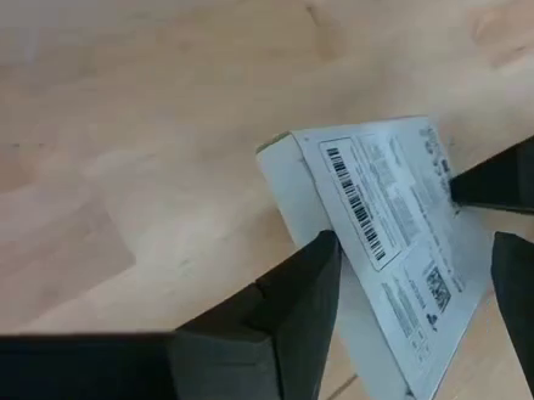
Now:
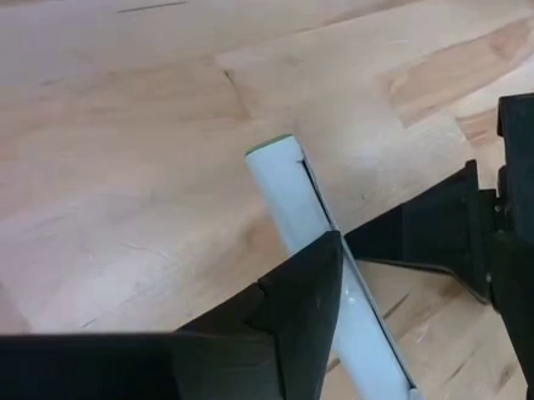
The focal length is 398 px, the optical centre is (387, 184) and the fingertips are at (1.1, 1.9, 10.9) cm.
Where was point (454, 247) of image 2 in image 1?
out of view
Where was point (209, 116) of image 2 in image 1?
[295, 52]
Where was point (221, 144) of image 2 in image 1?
[308, 83]
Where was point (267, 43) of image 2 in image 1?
out of view
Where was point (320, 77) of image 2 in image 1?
[406, 13]
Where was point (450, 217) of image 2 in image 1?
out of view
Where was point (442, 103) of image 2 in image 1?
[533, 45]
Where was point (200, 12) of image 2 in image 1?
out of view
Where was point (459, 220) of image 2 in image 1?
out of view
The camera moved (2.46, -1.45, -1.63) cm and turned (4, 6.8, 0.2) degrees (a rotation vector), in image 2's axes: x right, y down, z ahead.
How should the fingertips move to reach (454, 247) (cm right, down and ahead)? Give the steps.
In image 1: out of view, so can't triangulate
Estimated depth ≈ 14.5 cm
Right of the camera = (x − centre x) × depth / focal length = (454 − 387) × 14.5 / 398 = 2.4 cm
Down from the camera = (y − centre y) × depth / focal length = (247 − 184) × 14.5 / 398 = 2.3 cm
Offset = (right, down, depth) − fingertips = (2.4, 2.3, 14.5) − (1.1, 1.9, 10.9) = (1.3, 0.4, 3.6) cm
Between the fingers? no
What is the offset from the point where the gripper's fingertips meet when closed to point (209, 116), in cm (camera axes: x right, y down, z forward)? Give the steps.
In image 1: (295, 52)
Lens distortion: small
Without the rotation = (295, 52) rotated by (-4, -6.8, -0.2) degrees = (246, 79)
Disparity in x = 246 − 209 = 37 px
Pixels from centre = 246 − 387 = -141 px
Depth = (focal length × move right − pixels from centre × move ahead) / disparity = (398 × 2.46 − (-141) × (-1.63)) / 37 = (979.08 − 229.83) / 37 = 749.25 / 37 = 20.2 cm
Right of the camera = (x − centre x) × depth / focal length = (209 − 387) × 20.2 / 398 = -9.0 cm
Down from the camera = (y − centre y) × depth / focal length = (116 − 184) × 20.2 / 398 = -3.5 cm
Offset = (right, down, depth) − fingertips = (-9.0, -3.5, 20.2) − (1.1, 1.9, 10.9) = (-10.1, -5.4, 9.3) cm
Between the fingers? no
